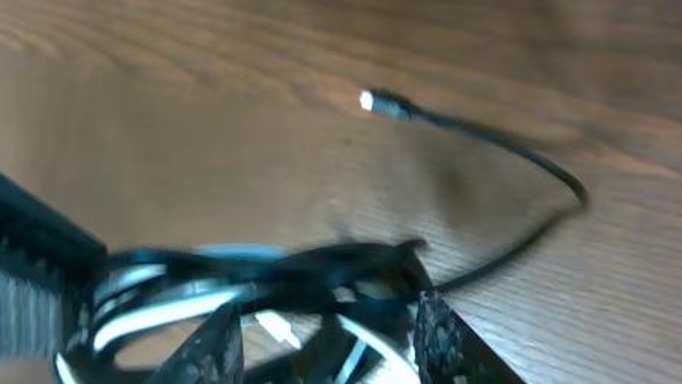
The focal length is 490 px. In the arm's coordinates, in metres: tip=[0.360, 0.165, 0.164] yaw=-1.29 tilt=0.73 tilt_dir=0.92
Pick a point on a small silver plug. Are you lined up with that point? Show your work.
Small silver plug: pixel (369, 99)
Spot straight below the gripper: (373, 329)
Error right in the image ≈ -0.056 m
Error up in the image ≈ 0.103 m
Image right, in the arm's axes = (cos(yaw), sin(yaw)) = (cos(-1.29), sin(-1.29)) = (0.277, -0.961)
Image up, in the arm's axes = (-sin(yaw), cos(yaw)) = (0.961, 0.277)
Move = error right × image right + error up × image up = -0.056 × (0.277, -0.961) + 0.103 × (0.961, 0.277) = (0.083, 0.082) m
New position = tip + move = (0.360, 0.165) + (0.083, 0.082) = (0.443, 0.247) m
Distance to move = √(0.083² + 0.082²) = 0.117 m
Lined up (within 0.02 m)? 0.117 ≥ 0.02, so no
